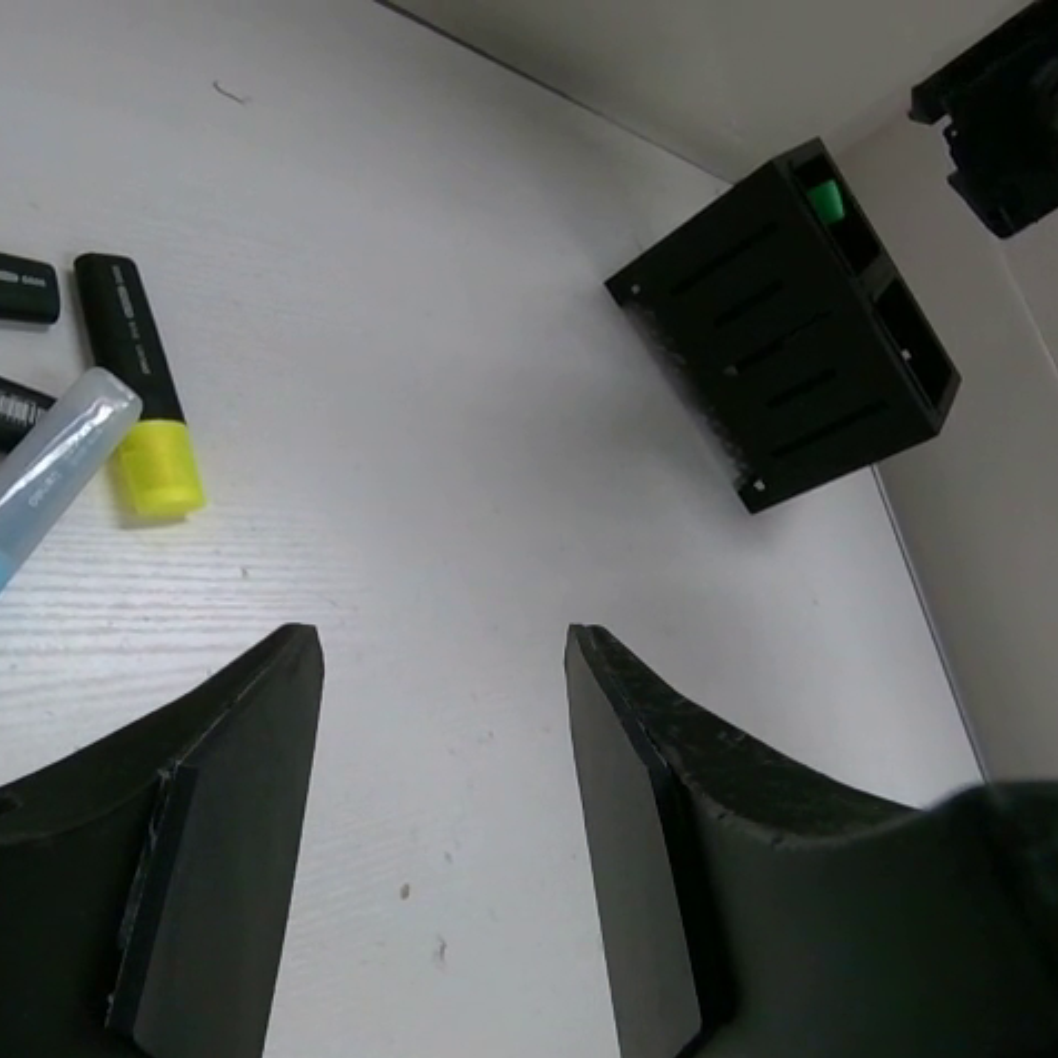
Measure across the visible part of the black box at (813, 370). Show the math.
Actual span ≈ 18.5 cm
Edges: (708, 207), (873, 463)
Span in the image = √((873 - 708)² + (463 - 207)²) = 305 px
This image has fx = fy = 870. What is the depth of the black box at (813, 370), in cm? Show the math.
Depth = focal length · actual span / span in the image = 870 · 18.5 / 305 = 52.8 cm
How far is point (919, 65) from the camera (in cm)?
73.2
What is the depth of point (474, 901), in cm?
34.8
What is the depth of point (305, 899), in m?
0.303
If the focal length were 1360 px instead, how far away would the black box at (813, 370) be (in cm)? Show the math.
Depth = focal length · actual span / span in the image = 1360 · 18.5 / 305 = 82.5 cm
